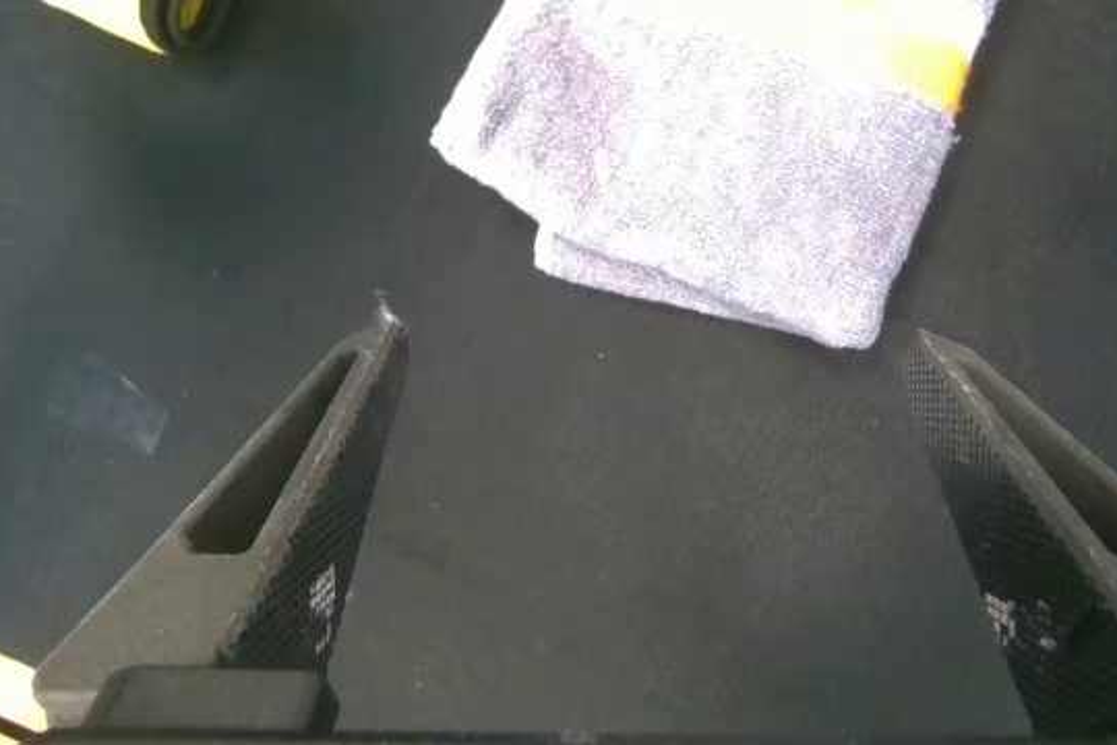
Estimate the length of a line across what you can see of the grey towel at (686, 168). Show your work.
Actual size ≈ 16.8 cm
Edge pixels: (453, 97), (911, 238)
Apparent size = √((911 − 453)² + (238 − 97)²) = 479 px
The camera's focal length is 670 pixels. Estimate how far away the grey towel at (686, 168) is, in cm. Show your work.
Distance = focal length × actual size / apparent size = 670 × 16.8 / 479 = 23.5 cm
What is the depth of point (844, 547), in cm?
28.4
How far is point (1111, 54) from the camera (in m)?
0.259
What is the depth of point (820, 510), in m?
0.285
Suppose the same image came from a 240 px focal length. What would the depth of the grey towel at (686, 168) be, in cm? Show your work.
Distance = focal length × actual size / apparent size = 240 × 16.8 / 479 = 8.4 cm
